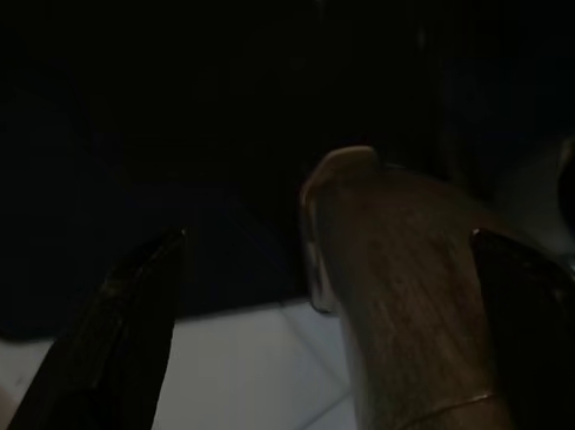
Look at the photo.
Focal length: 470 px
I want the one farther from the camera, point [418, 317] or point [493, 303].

point [418, 317]

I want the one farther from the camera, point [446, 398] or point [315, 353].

point [315, 353]

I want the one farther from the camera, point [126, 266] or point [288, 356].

point [288, 356]

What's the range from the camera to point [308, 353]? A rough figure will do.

around 27 inches

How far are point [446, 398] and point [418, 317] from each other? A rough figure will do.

around 1 inch

